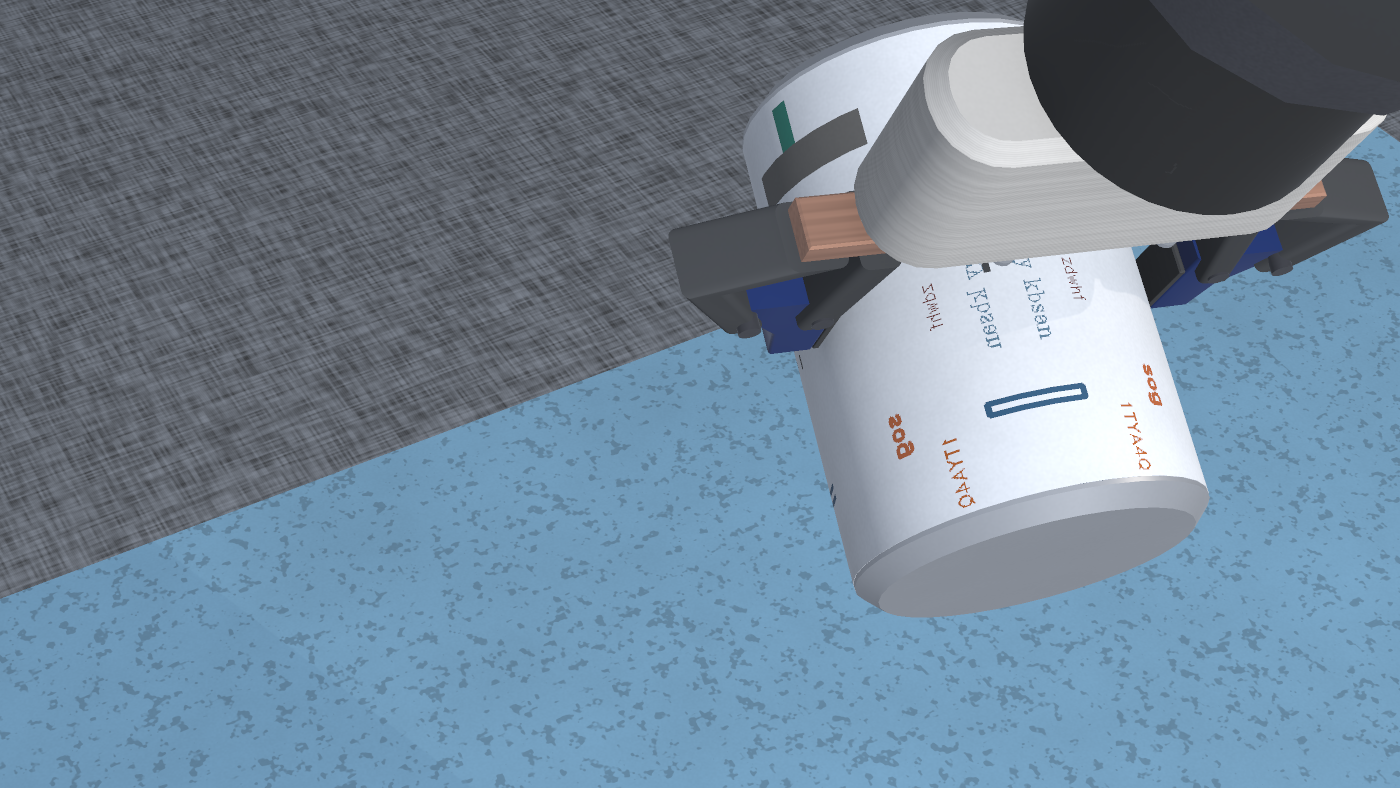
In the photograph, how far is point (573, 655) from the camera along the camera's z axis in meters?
0.57

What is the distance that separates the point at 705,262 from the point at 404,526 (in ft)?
0.74

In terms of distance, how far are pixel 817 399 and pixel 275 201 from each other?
1616 millimetres

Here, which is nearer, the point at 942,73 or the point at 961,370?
the point at 942,73

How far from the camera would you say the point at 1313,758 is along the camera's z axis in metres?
0.55

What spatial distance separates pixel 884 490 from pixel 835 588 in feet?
0.54

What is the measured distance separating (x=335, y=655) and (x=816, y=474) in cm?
14.5

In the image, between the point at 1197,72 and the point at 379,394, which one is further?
the point at 379,394

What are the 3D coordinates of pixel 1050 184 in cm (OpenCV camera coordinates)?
(5.9, -3.5, 37.0)

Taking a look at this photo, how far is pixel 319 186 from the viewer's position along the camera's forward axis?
2018 millimetres

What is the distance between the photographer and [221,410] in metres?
1.79

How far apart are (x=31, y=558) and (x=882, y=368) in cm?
135.2

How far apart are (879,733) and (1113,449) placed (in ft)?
0.51

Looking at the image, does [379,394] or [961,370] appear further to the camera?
[379,394]

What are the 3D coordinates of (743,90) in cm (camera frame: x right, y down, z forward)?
(4.3, -29.8, 214.9)

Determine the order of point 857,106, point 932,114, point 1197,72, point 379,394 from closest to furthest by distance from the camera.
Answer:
point 1197,72 < point 932,114 < point 857,106 < point 379,394

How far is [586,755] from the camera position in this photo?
21.34 inches

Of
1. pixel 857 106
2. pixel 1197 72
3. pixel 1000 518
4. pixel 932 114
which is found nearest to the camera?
pixel 1197 72

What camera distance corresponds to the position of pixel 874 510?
429 mm

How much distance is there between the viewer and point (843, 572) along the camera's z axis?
0.59 metres

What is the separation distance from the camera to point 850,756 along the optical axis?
54.4 centimetres

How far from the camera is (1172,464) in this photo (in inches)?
16.66

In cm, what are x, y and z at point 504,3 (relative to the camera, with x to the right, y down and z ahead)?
(-20.2, -40.3, 225.9)
